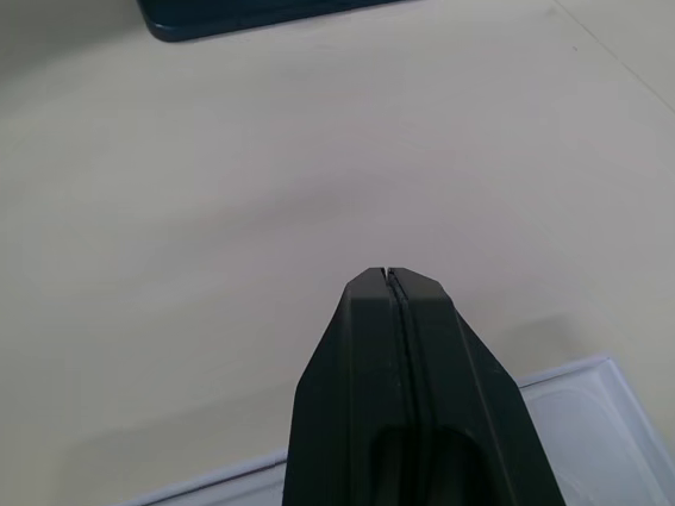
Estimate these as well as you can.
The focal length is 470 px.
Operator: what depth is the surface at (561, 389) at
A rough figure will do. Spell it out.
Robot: fourteen centimetres
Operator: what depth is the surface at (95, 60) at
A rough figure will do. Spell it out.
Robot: twenty-one centimetres
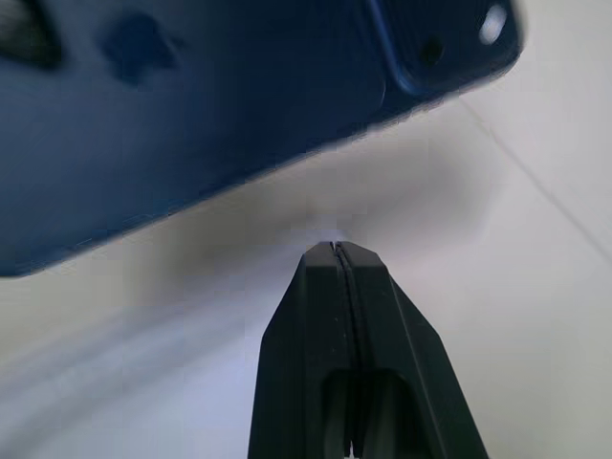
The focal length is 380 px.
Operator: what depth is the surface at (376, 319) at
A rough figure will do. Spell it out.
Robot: six centimetres
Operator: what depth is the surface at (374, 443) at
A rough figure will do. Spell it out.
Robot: six centimetres
